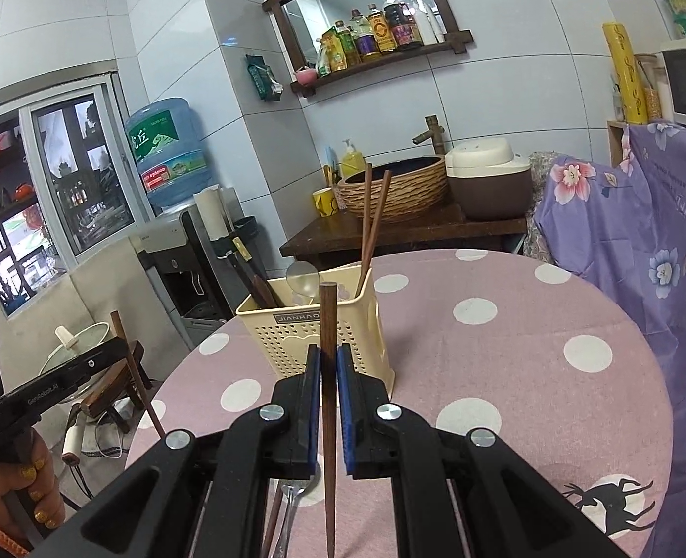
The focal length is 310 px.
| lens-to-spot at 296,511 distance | 23.4 cm |
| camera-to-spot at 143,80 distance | 94.1 cm |
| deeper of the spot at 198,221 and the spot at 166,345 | The spot at 166,345 |
